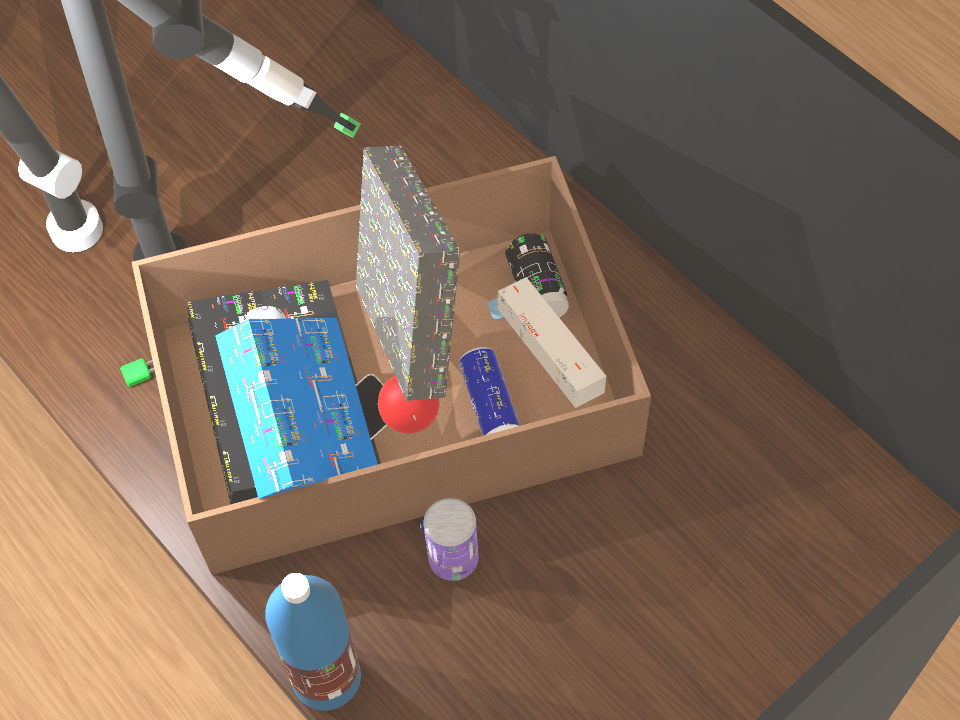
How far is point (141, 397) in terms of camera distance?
2.171 metres

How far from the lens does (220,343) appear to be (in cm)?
192.8

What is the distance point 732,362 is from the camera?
7.137ft

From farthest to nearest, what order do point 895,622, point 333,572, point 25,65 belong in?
point 25,65, point 333,572, point 895,622

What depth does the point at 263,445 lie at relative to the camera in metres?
1.890

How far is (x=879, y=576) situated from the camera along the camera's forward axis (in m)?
2.010

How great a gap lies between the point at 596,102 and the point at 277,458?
682 millimetres

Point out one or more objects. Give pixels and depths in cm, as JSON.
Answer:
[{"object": "can", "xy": [451, 539], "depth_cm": 191.9}]

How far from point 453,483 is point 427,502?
5.1 cm

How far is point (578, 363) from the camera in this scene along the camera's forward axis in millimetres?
2058

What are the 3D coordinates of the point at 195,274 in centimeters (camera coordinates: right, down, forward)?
(-39.4, -11.8, 213.3)

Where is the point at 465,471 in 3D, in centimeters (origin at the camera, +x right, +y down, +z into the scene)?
(-1.9, 14.4, 199.0)

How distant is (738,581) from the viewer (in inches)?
79.19

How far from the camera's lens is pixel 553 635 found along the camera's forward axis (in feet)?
6.499

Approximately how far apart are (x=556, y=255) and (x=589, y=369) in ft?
0.904

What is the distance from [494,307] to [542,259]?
97mm

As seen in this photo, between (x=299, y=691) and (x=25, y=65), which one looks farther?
(x=25, y=65)

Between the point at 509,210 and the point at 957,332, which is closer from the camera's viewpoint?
the point at 957,332
